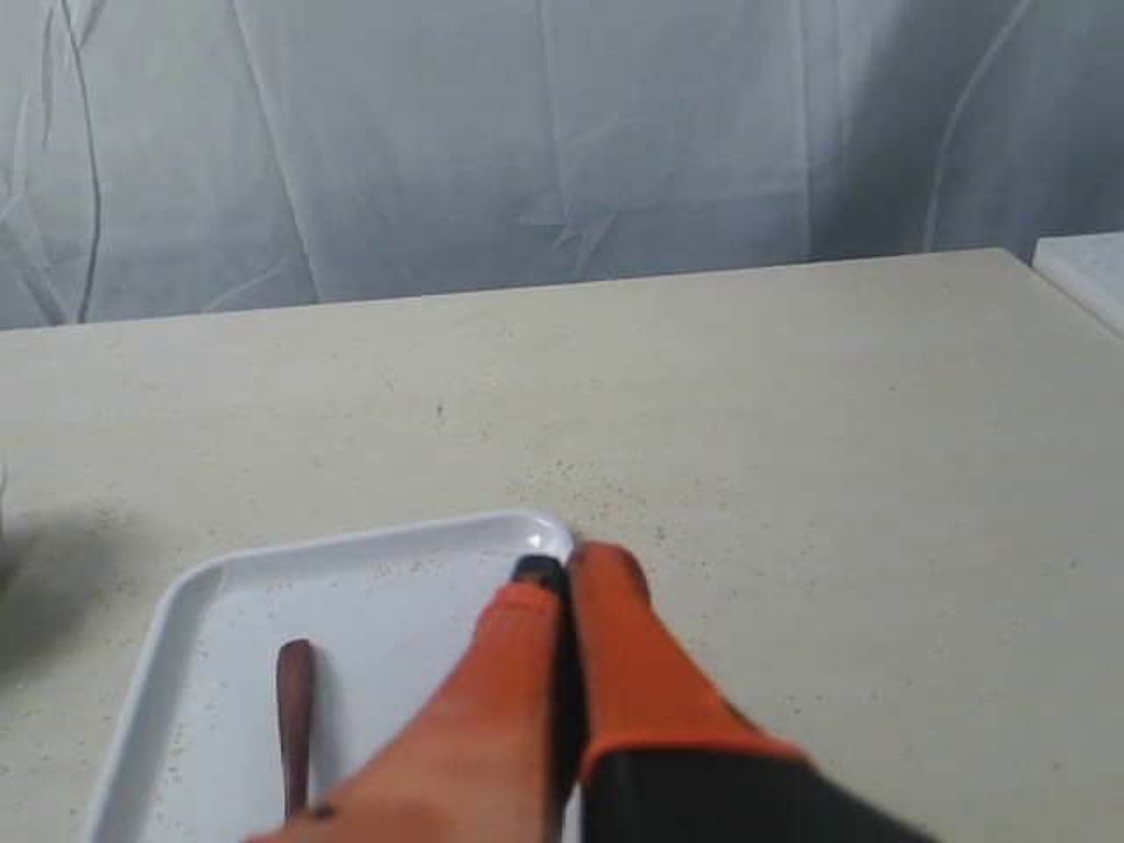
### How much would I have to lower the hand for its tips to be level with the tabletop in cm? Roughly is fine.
21 centimeters

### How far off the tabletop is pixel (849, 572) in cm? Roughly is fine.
0 centimeters

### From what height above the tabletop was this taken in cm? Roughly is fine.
30 centimeters

